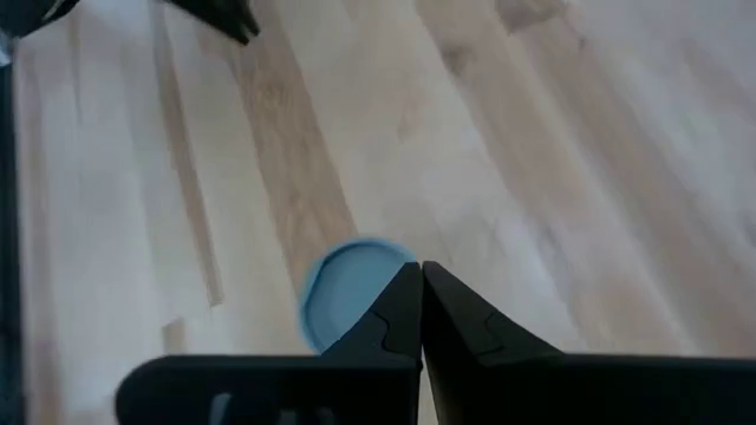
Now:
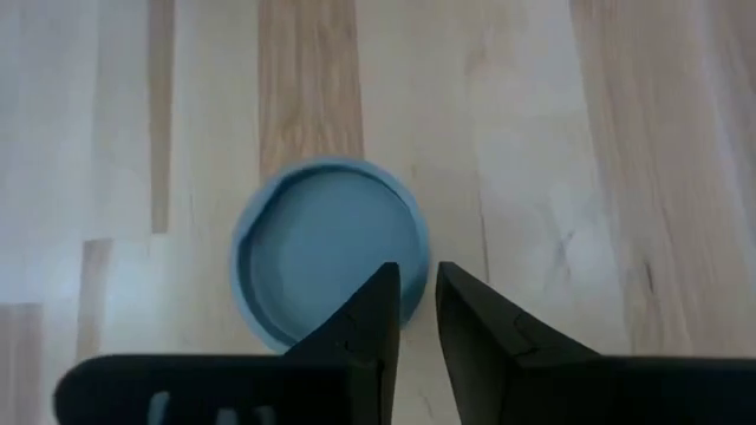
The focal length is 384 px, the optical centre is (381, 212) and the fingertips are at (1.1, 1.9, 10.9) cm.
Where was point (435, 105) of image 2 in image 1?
[387, 164]
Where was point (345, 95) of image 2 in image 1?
[326, 173]
